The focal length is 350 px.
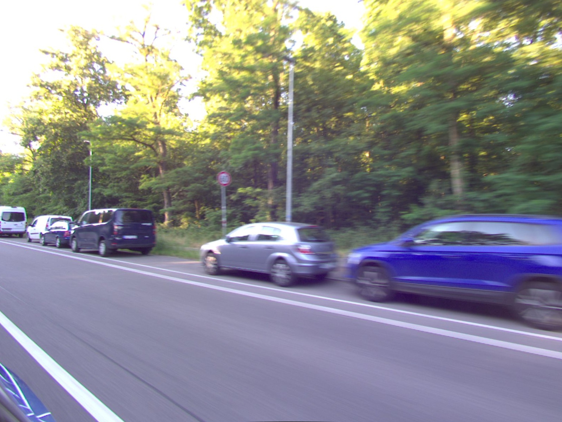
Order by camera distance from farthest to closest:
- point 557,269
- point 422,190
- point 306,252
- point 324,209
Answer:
point 324,209 > point 422,190 > point 306,252 > point 557,269

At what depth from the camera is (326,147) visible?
51.2 ft

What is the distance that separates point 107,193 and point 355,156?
24.6 meters

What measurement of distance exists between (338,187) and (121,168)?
19.8m

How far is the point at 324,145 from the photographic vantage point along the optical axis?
17.2 m

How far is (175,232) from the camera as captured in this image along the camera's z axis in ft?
78.5

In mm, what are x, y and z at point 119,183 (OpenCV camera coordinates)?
(-15518, -2552, 34345)

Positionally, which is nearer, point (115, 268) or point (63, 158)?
point (115, 268)

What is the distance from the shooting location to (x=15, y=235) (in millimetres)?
30569

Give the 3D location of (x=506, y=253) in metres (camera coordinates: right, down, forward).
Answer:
(3.32, 0.61, 5.06)

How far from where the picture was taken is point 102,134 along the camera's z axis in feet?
78.3

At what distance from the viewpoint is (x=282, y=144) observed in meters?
17.1

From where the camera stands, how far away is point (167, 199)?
90.7 feet

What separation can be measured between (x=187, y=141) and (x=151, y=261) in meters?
21.9

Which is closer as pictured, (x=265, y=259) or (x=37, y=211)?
(x=265, y=259)

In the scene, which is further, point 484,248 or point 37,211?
point 37,211

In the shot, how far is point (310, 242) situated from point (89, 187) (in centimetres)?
3271

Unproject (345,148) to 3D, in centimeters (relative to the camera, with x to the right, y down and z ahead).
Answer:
(300, -282, 1621)

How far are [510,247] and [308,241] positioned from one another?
3.96 metres

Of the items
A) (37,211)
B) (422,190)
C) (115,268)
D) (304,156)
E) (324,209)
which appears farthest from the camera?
(37,211)

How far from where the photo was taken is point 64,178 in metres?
34.6

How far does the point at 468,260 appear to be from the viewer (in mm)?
5402

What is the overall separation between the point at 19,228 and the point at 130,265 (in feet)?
83.4
